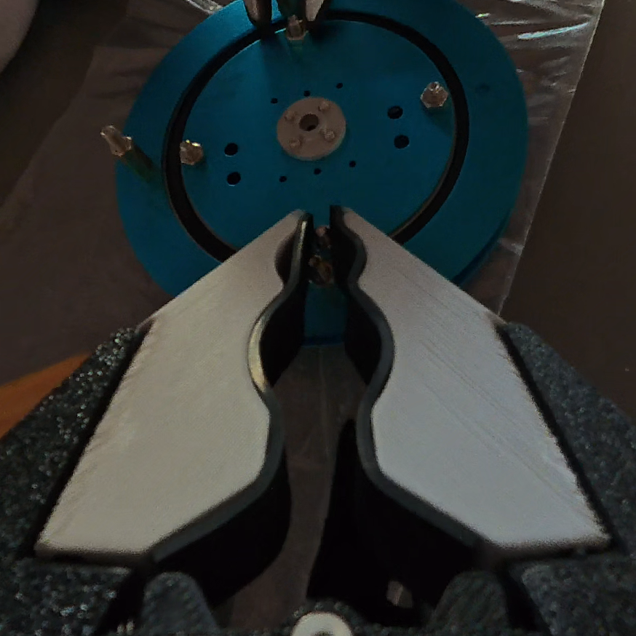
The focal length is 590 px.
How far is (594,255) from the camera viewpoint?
163 mm

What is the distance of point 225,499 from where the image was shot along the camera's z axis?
7.1 cm

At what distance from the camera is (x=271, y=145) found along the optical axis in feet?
0.549

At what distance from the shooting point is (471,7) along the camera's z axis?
0.639 feet

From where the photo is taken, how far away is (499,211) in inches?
5.83

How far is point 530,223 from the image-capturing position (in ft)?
0.556

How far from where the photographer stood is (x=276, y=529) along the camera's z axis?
79 millimetres

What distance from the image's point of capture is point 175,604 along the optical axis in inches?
2.39

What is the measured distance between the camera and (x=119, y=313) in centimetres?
19.0
